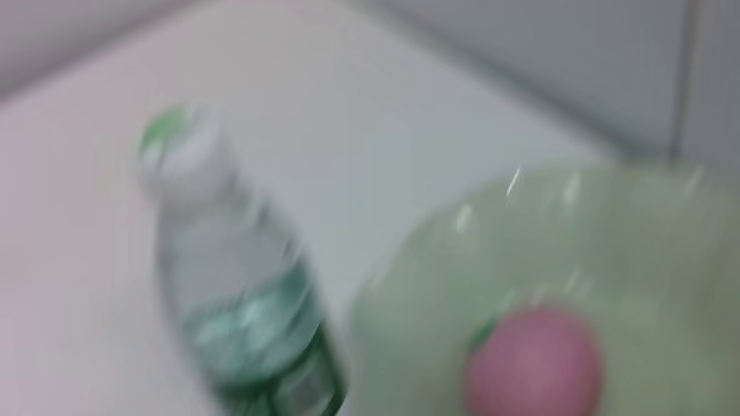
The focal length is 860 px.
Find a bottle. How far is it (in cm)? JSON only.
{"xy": [243, 305], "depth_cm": 33.3}
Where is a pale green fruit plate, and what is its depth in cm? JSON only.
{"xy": [712, 312], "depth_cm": 42.8}
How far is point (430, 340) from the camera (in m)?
0.43
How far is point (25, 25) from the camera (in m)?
0.65
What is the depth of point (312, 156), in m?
0.57
